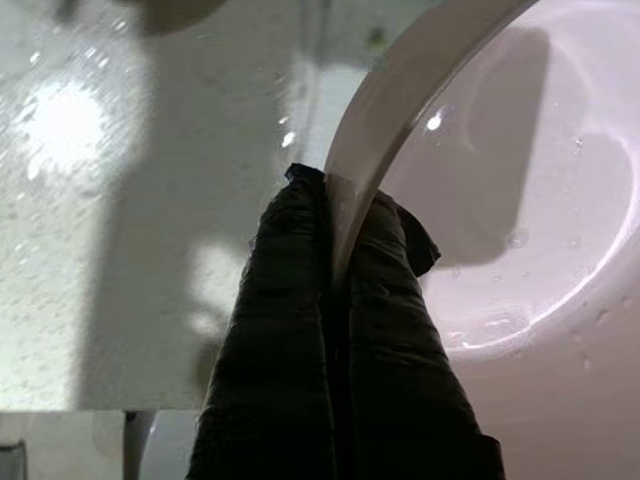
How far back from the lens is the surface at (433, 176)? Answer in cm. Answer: 17.2 cm
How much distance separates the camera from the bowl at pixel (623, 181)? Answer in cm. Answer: 18.2 cm
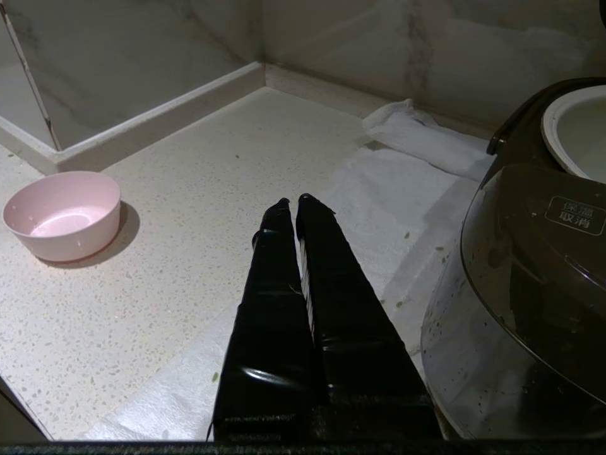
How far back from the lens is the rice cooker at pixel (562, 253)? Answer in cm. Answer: 17.8 cm
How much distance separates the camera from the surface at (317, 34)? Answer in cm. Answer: 67.2 cm
